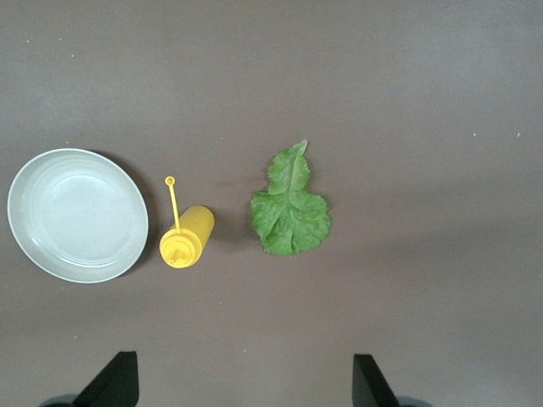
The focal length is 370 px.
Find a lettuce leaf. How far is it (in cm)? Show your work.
Position in the image: (291, 204)
Opposite edges: (272, 161), (302, 251)
Size in the image = sqrt((302 - 272)^2 + (251 - 161)^2) = 95 px
Physical size ≈ 14.2 cm
Depth = focal length * physical size / size in the image = 370 * 14.2 / 95 = 55.3 cm
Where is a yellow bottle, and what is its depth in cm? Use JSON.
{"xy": [185, 237], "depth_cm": 40.7}
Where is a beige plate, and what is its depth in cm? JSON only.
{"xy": [78, 215], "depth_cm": 54.3}
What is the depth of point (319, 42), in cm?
49.1
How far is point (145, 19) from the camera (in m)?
0.481
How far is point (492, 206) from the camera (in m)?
0.553
